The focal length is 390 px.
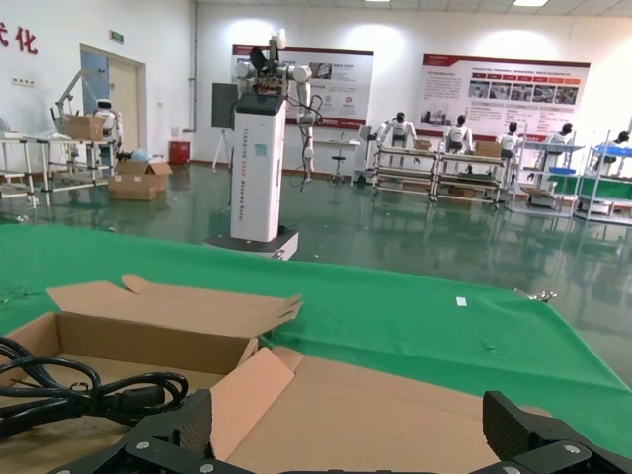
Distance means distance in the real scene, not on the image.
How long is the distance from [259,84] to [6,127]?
3.394 meters

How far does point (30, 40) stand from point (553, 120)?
23.283ft

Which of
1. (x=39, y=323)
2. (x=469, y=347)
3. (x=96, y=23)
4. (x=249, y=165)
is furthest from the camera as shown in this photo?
(x=96, y=23)

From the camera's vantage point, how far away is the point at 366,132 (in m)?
6.269

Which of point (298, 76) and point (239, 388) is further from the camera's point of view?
point (298, 76)

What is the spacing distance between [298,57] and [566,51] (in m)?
4.046

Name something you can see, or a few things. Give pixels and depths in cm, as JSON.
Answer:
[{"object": "lid", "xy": [395, 416], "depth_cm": 39.0}]

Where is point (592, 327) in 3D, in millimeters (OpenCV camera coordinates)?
(1707, 549, 2385)

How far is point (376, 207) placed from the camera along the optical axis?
510.8 centimetres

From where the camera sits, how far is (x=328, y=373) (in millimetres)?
453

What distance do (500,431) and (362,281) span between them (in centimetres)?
61.4

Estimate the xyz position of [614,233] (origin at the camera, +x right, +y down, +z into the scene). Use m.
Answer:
(3.658, -0.072, 4.717)

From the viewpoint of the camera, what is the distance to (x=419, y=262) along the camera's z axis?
3320mm

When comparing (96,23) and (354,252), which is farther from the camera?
(96,23)

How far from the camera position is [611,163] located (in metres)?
5.001

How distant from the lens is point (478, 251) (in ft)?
12.148

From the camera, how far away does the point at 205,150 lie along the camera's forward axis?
22.954 ft

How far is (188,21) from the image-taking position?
6609mm
